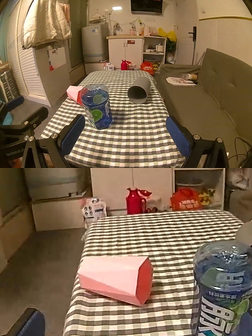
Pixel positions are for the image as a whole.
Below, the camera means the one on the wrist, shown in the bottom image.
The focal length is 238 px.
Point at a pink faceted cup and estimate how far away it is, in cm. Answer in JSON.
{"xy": [118, 285], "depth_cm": 31.1}
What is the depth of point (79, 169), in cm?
191.6
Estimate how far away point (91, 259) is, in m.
0.34
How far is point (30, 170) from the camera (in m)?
1.84
